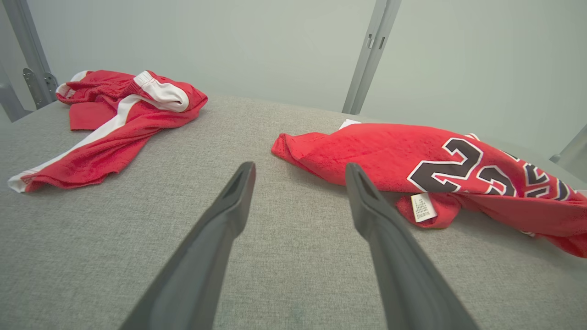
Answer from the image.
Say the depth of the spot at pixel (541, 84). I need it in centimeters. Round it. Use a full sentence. Relative to the camera, the spot at pixel (541, 84) sits at a depth of 77 cm.
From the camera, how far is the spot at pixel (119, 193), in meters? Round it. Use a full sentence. The camera sees the spot at pixel (119, 193) at a depth of 0.21 m.
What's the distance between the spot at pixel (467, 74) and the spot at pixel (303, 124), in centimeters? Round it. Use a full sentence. Taking depth into account, the spot at pixel (467, 74) and the spot at pixel (303, 124) are 72 cm apart.
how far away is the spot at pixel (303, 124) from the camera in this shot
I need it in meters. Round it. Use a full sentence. Looking through the camera, the spot at pixel (303, 124) is about 0.38 m away.
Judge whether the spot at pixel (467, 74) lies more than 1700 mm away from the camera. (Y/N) N.
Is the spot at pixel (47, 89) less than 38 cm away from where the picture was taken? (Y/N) N.
